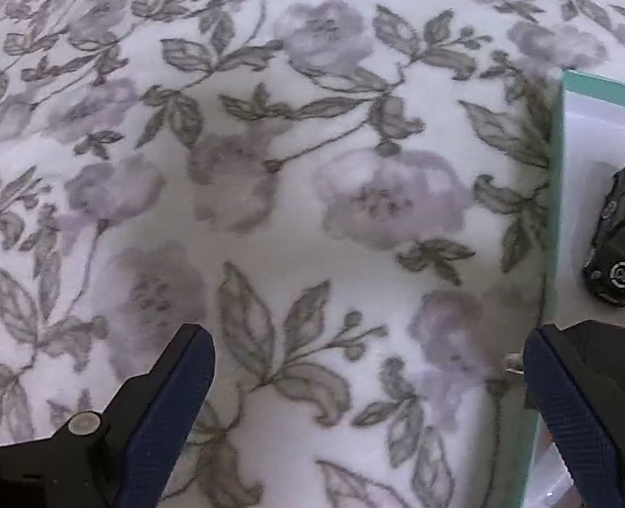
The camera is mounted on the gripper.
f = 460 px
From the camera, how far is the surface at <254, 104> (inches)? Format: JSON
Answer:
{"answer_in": 10.1}
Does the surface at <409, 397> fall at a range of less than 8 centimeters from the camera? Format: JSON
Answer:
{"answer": false}
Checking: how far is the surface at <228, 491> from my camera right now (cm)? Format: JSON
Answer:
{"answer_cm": 17.8}
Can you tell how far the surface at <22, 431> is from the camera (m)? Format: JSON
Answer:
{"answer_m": 0.196}
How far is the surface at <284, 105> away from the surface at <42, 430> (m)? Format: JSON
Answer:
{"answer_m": 0.224}
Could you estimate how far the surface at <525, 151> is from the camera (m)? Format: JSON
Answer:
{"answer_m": 0.220}
